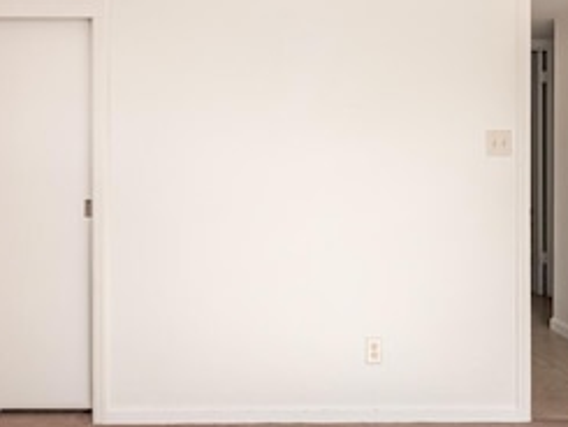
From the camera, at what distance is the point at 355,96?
3104 mm

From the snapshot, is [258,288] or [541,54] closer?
[258,288]

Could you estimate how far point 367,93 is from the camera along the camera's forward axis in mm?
3106

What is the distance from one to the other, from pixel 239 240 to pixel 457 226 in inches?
38.7

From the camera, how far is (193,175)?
10.1 feet

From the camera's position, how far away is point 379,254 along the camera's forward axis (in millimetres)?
3204

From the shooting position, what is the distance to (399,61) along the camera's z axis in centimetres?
310

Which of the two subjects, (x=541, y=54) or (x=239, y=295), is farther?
(x=541, y=54)

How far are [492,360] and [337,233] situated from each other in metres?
0.90

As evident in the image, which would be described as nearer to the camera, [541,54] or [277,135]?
[277,135]

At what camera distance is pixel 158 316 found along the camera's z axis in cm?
314

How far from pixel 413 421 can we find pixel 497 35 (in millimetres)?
1759

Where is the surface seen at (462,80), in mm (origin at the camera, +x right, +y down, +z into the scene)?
(794, -610, 3133)

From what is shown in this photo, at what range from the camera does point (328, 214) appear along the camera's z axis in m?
3.17

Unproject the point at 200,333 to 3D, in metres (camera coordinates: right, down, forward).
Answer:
(-0.38, 0.52, 3.17)

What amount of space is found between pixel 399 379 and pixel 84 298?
1.47 metres

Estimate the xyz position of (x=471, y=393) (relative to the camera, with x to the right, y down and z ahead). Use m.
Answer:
(0.83, 0.78, 3.31)

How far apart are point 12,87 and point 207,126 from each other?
929 millimetres

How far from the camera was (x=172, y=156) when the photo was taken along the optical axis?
121 inches

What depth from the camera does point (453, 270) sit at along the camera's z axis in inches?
128

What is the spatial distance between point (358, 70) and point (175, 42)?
0.83 metres
